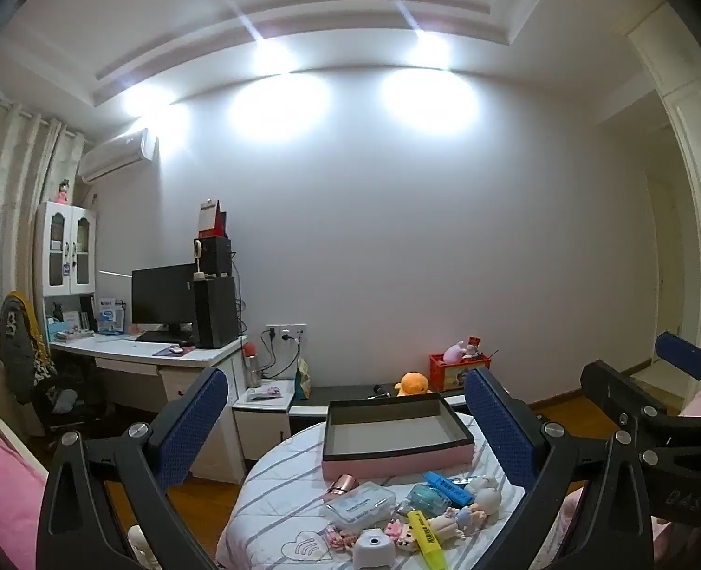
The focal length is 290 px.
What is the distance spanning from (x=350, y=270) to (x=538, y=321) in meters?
1.36

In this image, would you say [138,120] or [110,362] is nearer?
[110,362]

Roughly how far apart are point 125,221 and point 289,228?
137.7 cm

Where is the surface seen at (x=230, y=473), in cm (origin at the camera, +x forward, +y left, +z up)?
(115.4, 61.9, -98.0)

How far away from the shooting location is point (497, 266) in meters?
1.67

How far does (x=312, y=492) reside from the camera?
39.0 cm

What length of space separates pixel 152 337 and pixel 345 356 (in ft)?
4.07

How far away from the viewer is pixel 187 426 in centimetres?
8.0

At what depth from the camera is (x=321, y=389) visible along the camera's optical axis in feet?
5.28

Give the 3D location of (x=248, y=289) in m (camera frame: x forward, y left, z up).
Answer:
(1.664, 0.621, -0.028)

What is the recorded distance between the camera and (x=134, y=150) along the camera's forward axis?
4.913 ft

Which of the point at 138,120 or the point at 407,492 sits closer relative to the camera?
the point at 407,492

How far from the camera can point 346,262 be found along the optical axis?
1.66 metres

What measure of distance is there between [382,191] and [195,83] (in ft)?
5.39

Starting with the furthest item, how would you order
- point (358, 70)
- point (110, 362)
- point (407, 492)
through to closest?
point (358, 70) > point (110, 362) > point (407, 492)

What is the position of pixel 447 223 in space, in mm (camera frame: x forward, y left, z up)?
(1662, -598, 376)

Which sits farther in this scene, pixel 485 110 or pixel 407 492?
pixel 485 110

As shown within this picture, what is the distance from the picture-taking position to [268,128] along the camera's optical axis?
1.64 meters

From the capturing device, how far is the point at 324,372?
1676 mm

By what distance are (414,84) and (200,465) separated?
9.024ft

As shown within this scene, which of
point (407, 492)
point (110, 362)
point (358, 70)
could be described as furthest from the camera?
point (358, 70)

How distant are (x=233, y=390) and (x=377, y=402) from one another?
3.290 feet

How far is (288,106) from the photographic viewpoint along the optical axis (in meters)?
1.64
